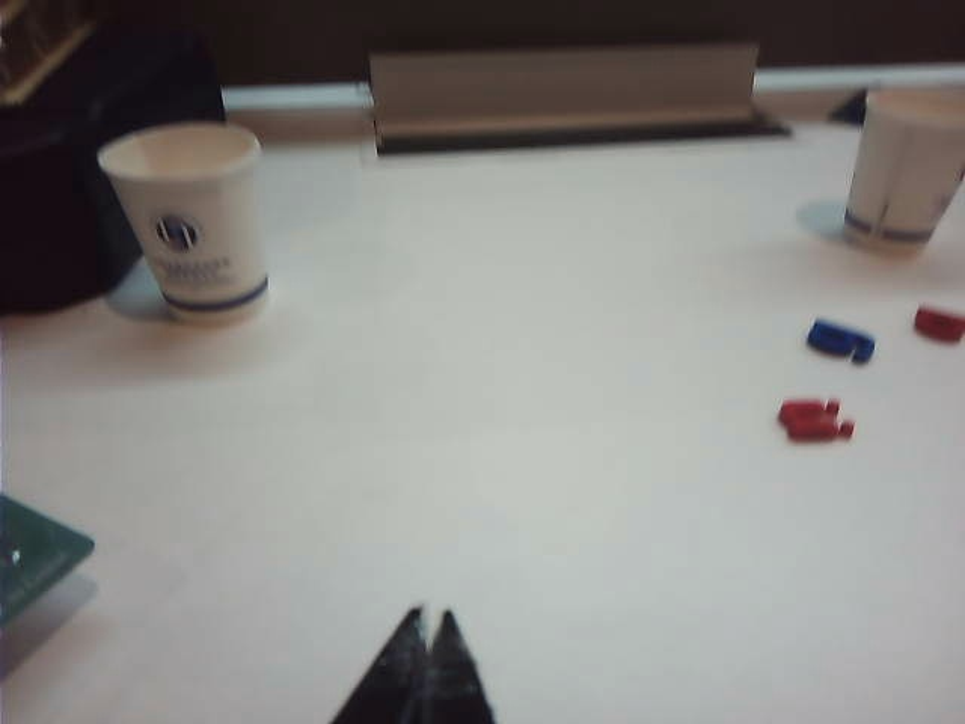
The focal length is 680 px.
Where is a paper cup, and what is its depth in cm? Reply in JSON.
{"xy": [208, 210], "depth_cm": 32.7}
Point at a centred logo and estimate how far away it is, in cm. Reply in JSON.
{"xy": [178, 233], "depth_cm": 33.0}
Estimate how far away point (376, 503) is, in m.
0.272
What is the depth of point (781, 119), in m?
0.654
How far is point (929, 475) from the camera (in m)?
0.289
